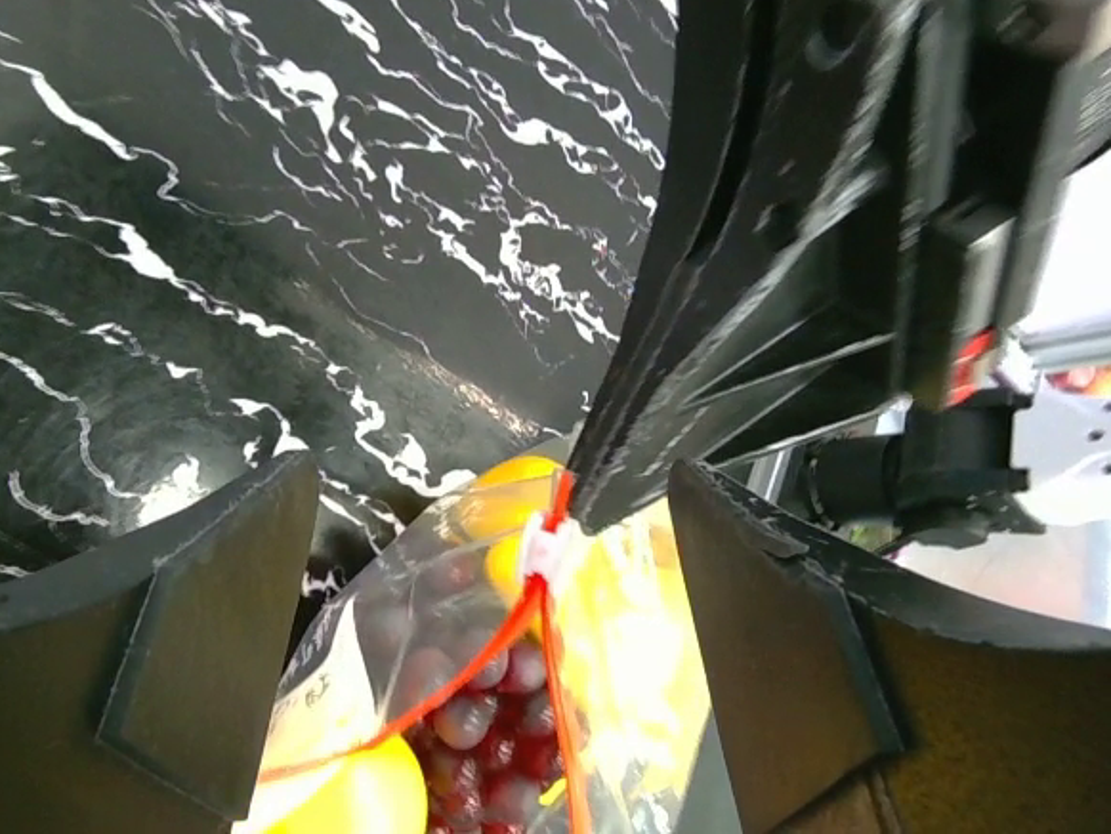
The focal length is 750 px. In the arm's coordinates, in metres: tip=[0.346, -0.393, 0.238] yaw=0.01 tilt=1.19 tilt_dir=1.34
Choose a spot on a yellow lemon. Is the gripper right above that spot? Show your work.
Yellow lemon: pixel (375, 794)
Going straight down, the gripper lands at: (240, 529)
Gap right in the image: about 0.026 m
Gap up in the image: about -0.087 m
Image right, in the arm's axes = (cos(yaw), sin(yaw)) = (cos(0.01), sin(0.01)) = (1.000, 0.010)
Image up, in the arm's axes = (-sin(yaw), cos(yaw)) = (-0.010, 1.000)
Move = gap right * image right + gap up * image up = 0.026 * (1.000, 0.010) + (-0.087) * (-0.010, 1.000) = (0.027, -0.087) m
Goal = tip + move = (0.346, -0.393) + (0.027, -0.087) = (0.373, -0.480) m
Distance to move = sqrt(0.027^2 + (-0.087)^2) = 0.091 m
Lined up (within 0.02 m)? 0.091 >= 0.02, so no
